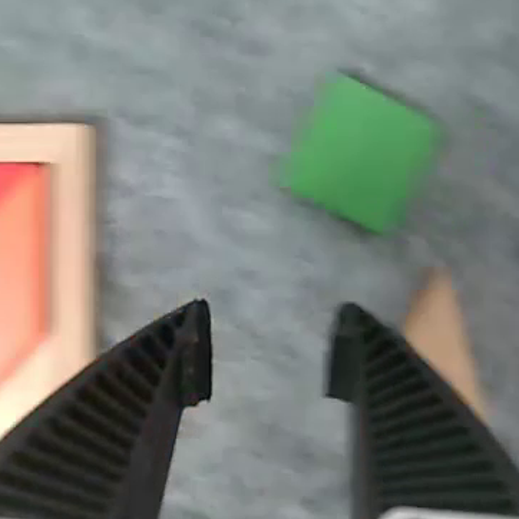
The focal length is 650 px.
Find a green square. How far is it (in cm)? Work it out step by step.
Location: (360, 154)
Opposite edges: (330, 212), (391, 92)
Size in the image = √((391 − 330)² + (212 − 92)²) = 135 px
Actual size ≈ 3.9 cm
Distance = focal length × actual size ÷ size in the image = 650 × 3.9 ÷ 135 = 18.8 cm
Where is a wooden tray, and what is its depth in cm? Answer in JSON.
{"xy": [78, 235], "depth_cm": 18.0}
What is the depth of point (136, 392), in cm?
10.4
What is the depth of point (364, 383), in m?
0.105
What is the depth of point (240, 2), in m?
0.190
